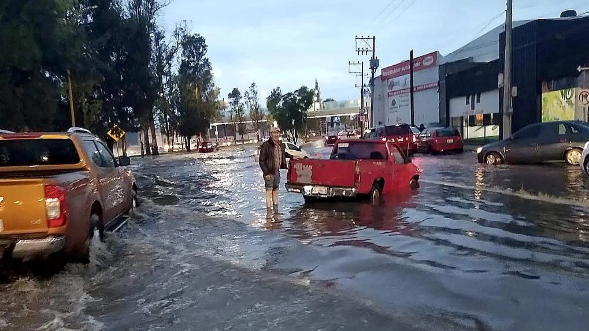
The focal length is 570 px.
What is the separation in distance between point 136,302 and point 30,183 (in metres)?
1.84

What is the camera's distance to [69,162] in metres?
8.89

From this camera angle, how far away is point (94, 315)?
5730mm

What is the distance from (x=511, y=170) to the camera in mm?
19203

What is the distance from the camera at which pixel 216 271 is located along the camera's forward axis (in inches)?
291

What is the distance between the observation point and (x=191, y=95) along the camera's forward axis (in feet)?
243

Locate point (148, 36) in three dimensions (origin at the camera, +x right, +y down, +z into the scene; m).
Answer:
(-11.43, -10.12, 44.50)

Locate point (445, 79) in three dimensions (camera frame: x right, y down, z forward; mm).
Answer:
(13505, -7675, 50844)

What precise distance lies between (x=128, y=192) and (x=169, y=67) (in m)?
58.0

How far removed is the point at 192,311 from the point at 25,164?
4.70 meters

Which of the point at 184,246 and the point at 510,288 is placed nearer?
the point at 510,288

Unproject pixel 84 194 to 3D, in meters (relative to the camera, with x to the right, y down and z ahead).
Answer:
(-2.78, 0.38, 7.52)

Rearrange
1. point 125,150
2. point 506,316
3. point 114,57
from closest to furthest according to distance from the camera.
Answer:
1. point 506,316
2. point 114,57
3. point 125,150

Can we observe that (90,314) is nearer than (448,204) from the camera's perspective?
Yes

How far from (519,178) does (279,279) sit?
39.1ft

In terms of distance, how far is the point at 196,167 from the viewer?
3272 centimetres

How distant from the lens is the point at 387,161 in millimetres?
13367

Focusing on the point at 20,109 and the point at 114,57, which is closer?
the point at 20,109

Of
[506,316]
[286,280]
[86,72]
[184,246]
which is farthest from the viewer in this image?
[86,72]

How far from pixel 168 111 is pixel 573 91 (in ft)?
167

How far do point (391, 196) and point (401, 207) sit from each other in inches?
55.4

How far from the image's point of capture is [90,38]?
40625 mm

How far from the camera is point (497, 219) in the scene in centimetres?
1032
